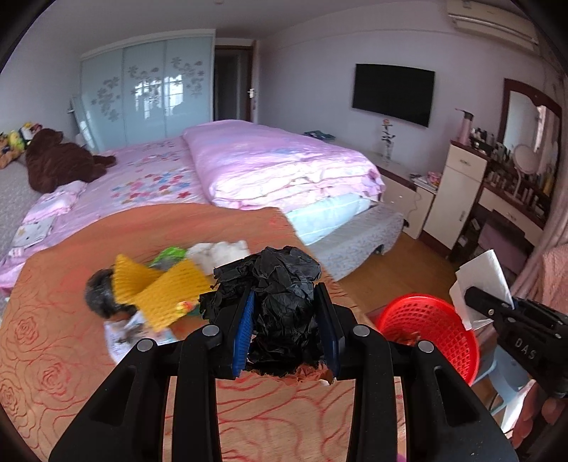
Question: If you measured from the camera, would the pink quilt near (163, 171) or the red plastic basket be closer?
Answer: the red plastic basket

